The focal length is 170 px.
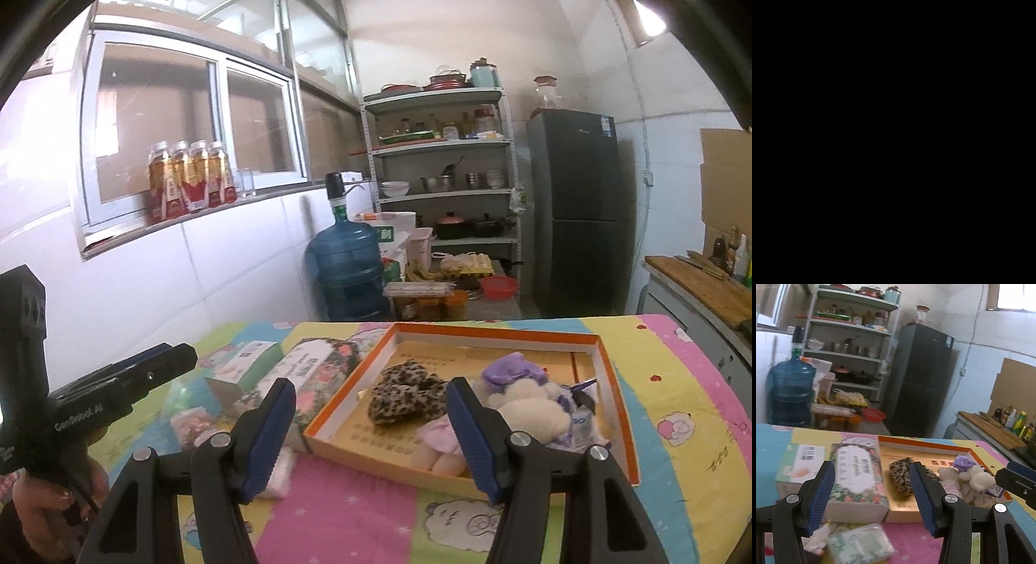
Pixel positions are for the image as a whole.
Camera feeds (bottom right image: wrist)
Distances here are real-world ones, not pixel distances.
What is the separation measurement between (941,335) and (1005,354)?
2.582 ft

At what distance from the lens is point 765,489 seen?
207 millimetres

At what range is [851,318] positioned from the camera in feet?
6.069

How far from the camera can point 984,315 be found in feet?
5.396

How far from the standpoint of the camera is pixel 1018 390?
1339 millimetres

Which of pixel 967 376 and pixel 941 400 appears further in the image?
pixel 941 400

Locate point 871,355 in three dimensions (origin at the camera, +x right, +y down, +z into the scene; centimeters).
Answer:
(-30.2, -90.2, 212.9)

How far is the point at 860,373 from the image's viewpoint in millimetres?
2104

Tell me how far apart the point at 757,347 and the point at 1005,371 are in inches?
78.37

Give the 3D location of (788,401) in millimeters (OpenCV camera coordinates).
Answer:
(-599, -126, 828)

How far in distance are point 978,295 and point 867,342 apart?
1.728m

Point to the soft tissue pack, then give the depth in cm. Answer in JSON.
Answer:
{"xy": [860, 546], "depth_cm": 16.9}

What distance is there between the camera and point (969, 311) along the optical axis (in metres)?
1.862

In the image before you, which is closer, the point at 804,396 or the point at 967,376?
the point at 804,396

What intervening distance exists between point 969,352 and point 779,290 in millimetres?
2121

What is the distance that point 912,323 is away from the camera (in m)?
1.863

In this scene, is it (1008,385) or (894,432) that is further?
(894,432)

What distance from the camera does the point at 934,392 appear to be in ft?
7.281

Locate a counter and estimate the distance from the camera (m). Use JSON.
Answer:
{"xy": [989, 428], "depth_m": 1.183}
